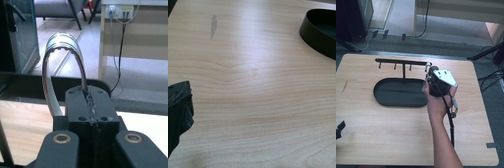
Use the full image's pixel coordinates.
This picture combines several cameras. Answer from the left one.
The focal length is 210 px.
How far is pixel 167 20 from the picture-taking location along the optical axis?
4.529 feet

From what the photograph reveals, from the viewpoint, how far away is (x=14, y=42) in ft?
5.01

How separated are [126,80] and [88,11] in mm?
2281

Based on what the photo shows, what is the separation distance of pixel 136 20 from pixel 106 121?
143.0 cm

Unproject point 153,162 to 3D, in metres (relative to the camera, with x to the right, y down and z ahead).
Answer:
(0.020, 0.022, 0.061)

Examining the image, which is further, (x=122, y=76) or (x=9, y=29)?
(x=122, y=76)

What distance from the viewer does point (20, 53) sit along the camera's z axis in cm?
167.0

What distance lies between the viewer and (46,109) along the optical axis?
0.46 meters

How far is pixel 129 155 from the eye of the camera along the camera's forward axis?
0.06 meters

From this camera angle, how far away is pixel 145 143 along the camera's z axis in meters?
0.07

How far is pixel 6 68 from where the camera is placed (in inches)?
59.73

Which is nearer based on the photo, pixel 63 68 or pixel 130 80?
pixel 130 80

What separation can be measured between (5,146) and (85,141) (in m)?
0.20

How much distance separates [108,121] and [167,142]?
1.117 feet

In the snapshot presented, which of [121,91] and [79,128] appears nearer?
[79,128]

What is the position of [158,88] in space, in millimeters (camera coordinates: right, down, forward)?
(622, 35, 1844)

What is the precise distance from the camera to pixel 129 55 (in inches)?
60.70
